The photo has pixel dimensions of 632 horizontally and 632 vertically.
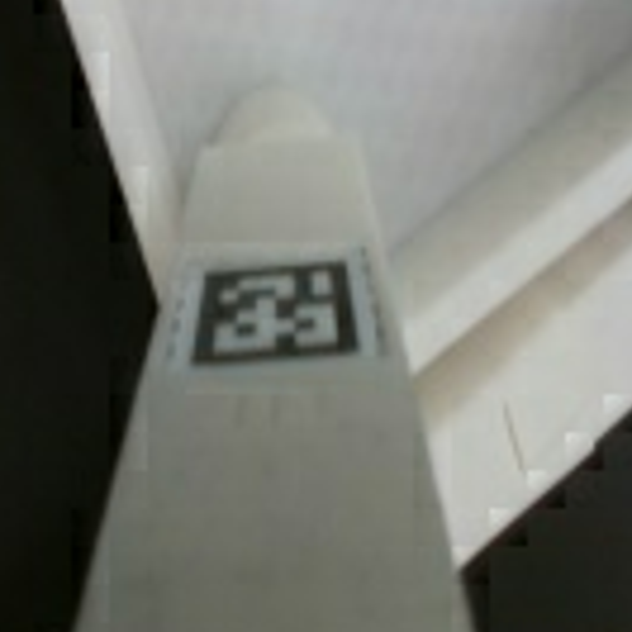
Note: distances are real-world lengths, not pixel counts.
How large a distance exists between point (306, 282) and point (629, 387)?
0.101 meters

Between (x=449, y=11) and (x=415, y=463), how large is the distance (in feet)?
0.391

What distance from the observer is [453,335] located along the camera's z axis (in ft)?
0.536

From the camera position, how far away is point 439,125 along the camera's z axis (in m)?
0.182

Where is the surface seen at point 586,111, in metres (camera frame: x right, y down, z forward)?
(0.063, -0.027, 0.181)

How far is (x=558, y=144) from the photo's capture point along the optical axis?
17.8cm

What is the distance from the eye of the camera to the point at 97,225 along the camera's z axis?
0.576 feet

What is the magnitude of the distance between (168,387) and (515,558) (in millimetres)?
149

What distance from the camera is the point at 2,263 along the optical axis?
0.174 m

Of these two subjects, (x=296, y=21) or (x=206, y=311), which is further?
(x=296, y=21)

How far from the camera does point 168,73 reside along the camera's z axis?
0.170 m

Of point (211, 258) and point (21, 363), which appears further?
point (21, 363)

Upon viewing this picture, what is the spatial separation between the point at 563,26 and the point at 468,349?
50 mm

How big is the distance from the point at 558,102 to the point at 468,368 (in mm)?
45

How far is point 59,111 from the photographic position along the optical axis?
16.9 cm

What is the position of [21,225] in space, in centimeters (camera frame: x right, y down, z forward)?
(-6.9, -1.2, 17.3)

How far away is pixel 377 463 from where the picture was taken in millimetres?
70

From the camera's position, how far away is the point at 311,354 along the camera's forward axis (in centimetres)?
8.5

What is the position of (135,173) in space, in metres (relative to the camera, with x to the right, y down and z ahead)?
(-0.037, -0.016, 0.150)

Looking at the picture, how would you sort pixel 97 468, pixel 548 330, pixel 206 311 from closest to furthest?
pixel 206 311, pixel 548 330, pixel 97 468

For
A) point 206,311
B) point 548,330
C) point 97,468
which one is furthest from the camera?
point 97,468

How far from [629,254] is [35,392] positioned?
0.138 metres

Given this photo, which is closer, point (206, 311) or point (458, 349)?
point (206, 311)
